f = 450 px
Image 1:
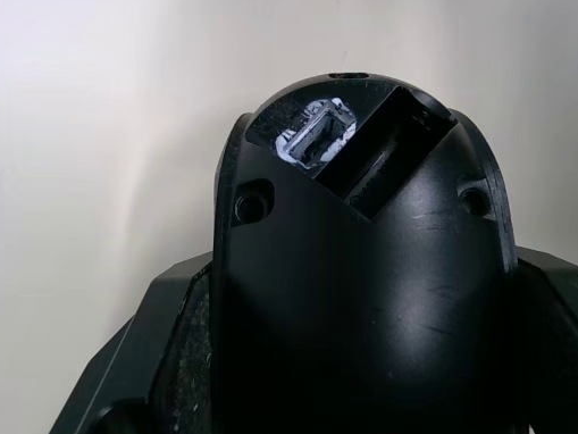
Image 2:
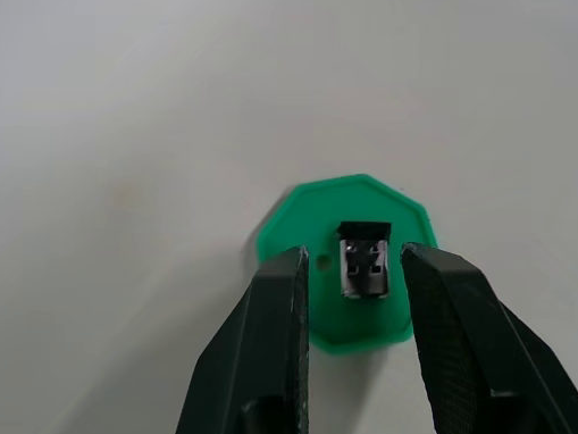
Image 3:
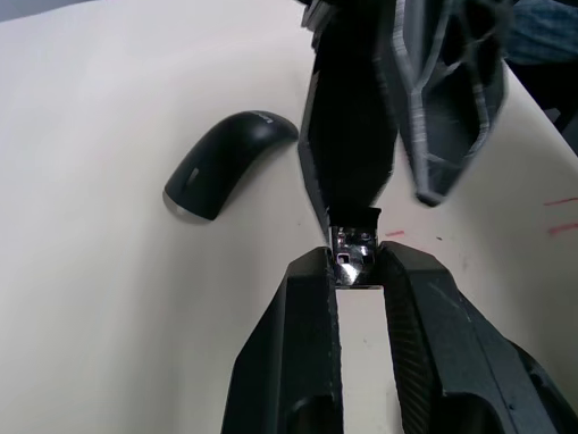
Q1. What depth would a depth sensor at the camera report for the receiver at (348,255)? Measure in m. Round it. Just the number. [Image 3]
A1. 0.10

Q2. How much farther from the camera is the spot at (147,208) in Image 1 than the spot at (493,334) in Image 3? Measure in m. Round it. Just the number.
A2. 0.09

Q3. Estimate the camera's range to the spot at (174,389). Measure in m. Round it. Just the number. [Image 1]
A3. 0.06

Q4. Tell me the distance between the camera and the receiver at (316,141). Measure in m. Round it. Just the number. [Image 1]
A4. 0.09

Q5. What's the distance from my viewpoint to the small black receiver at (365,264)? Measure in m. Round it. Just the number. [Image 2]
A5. 0.11

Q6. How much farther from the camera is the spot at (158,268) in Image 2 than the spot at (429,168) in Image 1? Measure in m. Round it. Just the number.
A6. 0.04

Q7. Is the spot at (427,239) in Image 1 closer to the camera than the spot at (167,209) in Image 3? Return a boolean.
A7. True

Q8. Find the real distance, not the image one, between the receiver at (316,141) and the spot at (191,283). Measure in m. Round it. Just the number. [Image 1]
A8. 0.04

